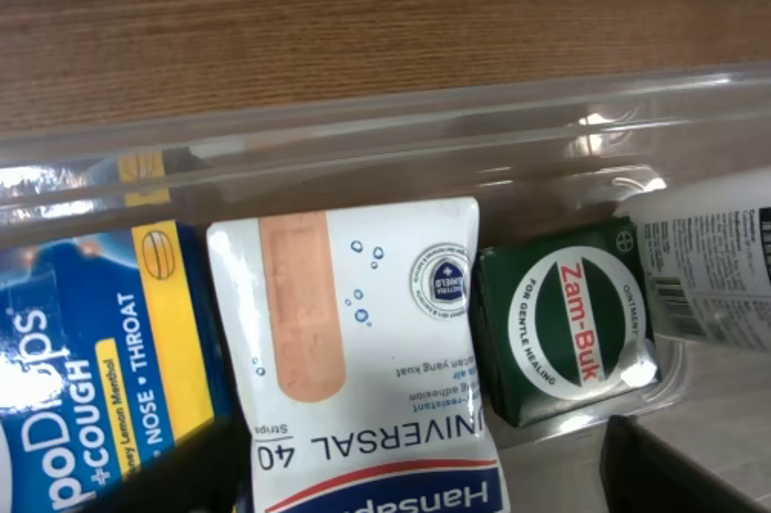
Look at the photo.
**Please check if the fingers are aligned to the boxy white pack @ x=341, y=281 within 1.6 inches. (yes/no)**
Yes.

**L/R offset to the green box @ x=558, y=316 from the tips? Tell me briefly.**
About 1.9 inches right, I think.

**Depth to the green box, please. Tell me briefly.**
Maybe 7.0 inches.

**How much reach is still needed along the approach axis to get level with the boxy white pack? Tell me briefly.**
Approx. 2.3 inches.

